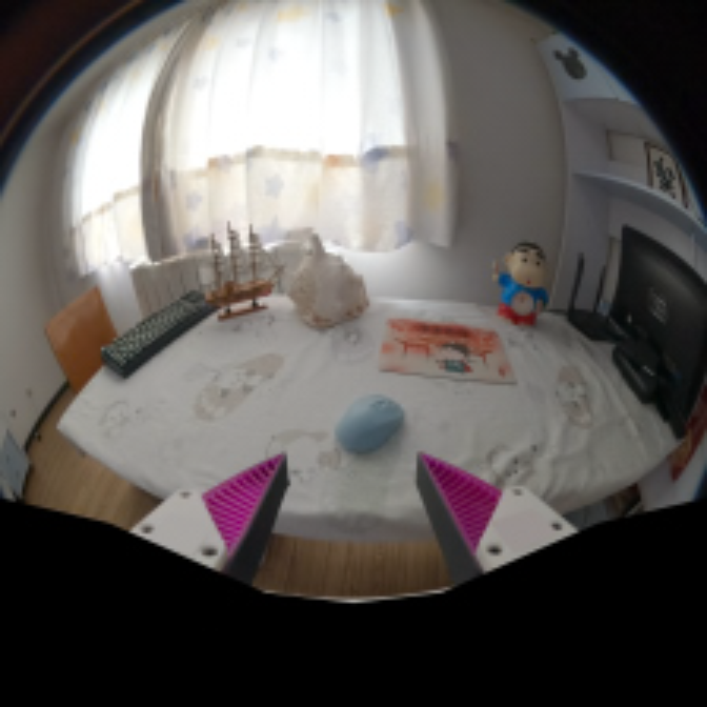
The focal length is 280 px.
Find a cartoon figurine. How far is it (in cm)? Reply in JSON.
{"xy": [525, 295], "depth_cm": 57.9}
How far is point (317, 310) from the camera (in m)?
0.591
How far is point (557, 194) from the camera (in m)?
0.646
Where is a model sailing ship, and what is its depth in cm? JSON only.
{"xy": [238, 276], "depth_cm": 60.5}
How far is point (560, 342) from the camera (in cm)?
56.0
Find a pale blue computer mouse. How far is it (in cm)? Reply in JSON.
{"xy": [370, 424], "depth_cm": 33.5}
